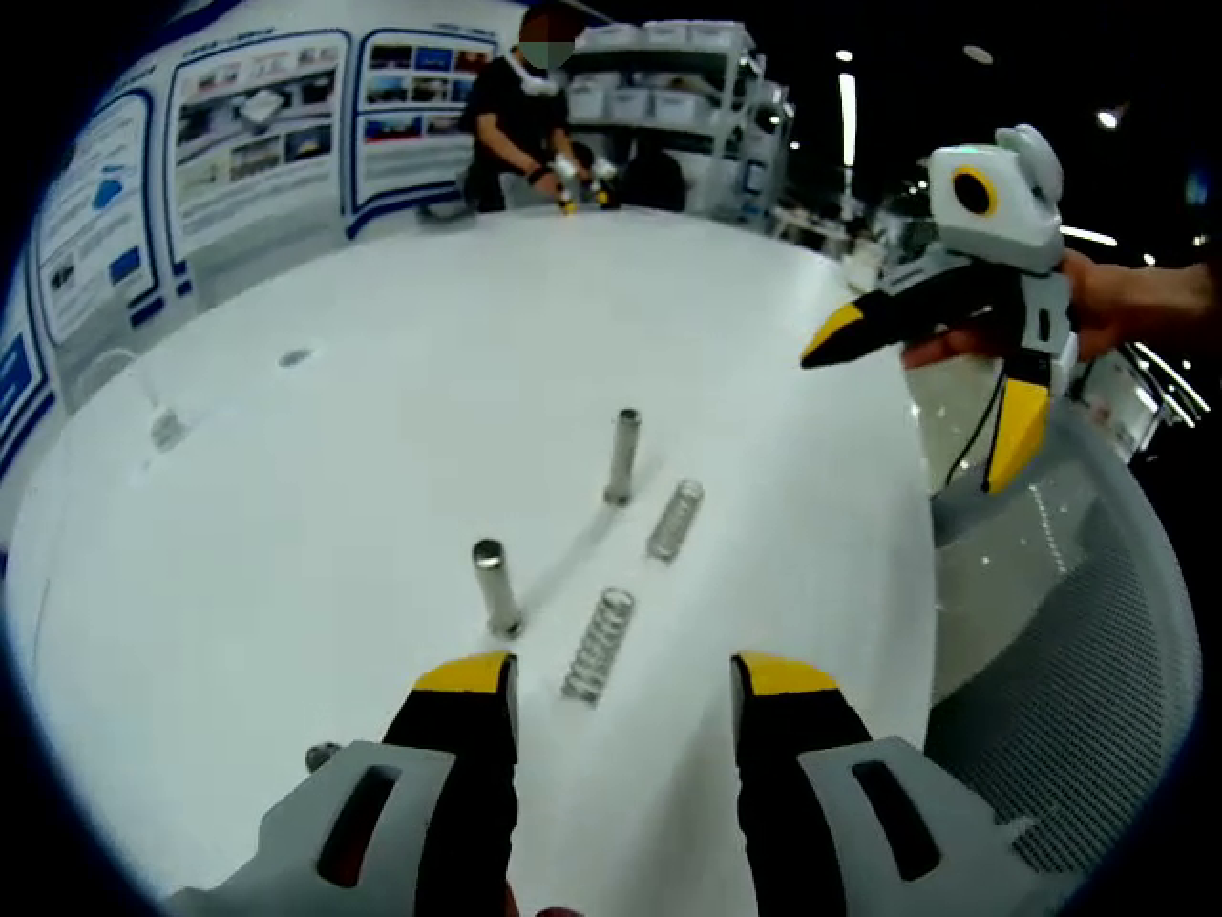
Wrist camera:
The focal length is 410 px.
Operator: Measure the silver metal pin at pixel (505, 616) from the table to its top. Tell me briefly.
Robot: In this pose, the height of the silver metal pin at pixel (505, 616) is 2.3in.
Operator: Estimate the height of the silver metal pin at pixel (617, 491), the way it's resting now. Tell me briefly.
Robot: In this pose, the height of the silver metal pin at pixel (617, 491) is 2.2in.
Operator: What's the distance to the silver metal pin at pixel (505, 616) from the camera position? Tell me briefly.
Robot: The camera is separated from the silver metal pin at pixel (505, 616) by 6.0in.
